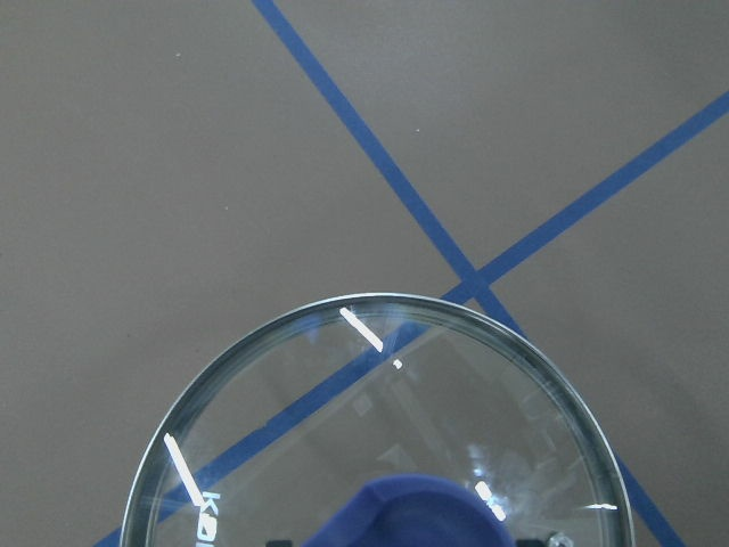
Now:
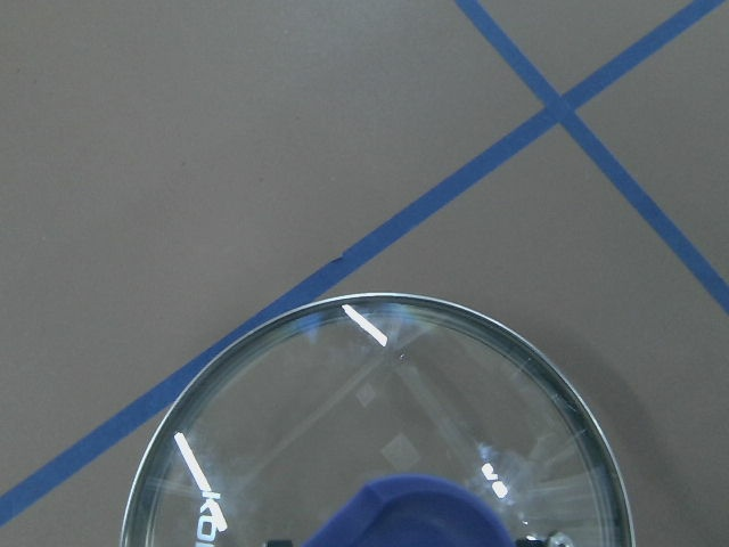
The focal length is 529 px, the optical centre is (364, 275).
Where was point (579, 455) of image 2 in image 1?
out of view
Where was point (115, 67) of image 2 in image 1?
[70, 242]
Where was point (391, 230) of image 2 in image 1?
[312, 400]
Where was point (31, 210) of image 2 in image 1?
out of view
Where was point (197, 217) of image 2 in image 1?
[138, 386]
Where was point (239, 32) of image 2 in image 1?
[184, 208]
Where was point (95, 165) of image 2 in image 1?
[49, 336]
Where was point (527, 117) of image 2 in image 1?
[444, 292]
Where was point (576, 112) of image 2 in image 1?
[490, 287]
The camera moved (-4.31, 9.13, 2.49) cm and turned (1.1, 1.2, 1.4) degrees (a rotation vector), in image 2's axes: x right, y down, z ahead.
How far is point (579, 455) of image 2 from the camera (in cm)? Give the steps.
Match in image 1: out of view, so can't triangulate
Depth by eye ≈ 21.4 cm
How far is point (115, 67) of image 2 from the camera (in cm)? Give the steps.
Match in image 1: (70, 242)
Lens distortion: small
Without the rotation = (70, 242) rotated by (-1.1, -1.2, -1.4) degrees = (55, 259)
Parallax in y = 259 - 67 = 192 px
Pixels from centre = 259 - 275 = -16 px
Depth = (focal length * move down - pixels from centre * move ahead) / parallax = (529 * 9.13 - (-16) * 2.49) / 192 = (4829.77 - (-39.84)) / 192 = 4869.61 / 192 = 25.4 cm
